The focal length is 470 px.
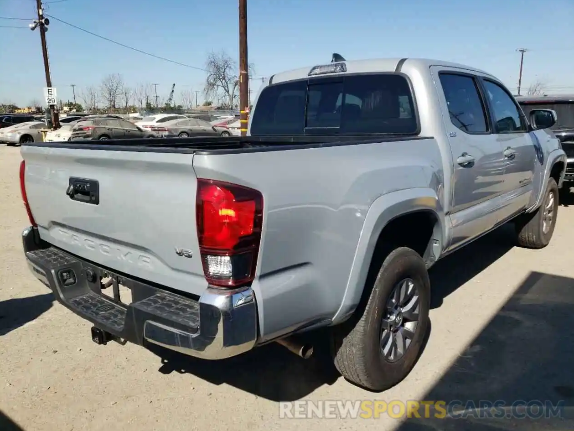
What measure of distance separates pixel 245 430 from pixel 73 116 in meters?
36.7

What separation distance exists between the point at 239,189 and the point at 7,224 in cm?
668

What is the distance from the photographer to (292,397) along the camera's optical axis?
294 centimetres

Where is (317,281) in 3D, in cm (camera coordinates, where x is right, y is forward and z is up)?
(15, 230, -32)

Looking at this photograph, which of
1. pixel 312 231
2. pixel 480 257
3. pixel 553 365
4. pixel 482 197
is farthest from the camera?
pixel 480 257

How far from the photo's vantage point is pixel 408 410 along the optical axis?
2782 millimetres

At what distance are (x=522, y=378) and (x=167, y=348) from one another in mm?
2336

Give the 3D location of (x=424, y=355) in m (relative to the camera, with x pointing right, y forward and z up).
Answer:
(1.00, 3.40, -1.01)

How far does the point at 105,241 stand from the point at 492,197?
3.17 meters

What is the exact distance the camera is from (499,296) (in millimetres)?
4442

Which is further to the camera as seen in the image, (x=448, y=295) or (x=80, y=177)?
(x=448, y=295)

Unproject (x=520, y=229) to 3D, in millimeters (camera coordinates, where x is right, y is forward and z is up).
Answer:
(2876, 5797, -174)

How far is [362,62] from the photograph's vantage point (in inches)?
147

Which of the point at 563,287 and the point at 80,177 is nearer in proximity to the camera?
the point at 80,177

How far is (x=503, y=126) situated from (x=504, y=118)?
0.13m

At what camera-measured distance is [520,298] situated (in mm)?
4375

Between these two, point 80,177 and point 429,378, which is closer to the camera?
point 80,177

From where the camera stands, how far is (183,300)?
7.20ft

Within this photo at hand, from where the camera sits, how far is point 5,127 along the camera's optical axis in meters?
27.0

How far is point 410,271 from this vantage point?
116 inches

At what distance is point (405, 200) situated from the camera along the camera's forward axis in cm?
276

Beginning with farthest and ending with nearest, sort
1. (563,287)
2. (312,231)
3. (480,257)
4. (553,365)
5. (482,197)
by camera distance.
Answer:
(480,257), (563,287), (482,197), (553,365), (312,231)

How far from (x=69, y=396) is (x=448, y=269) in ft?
12.8
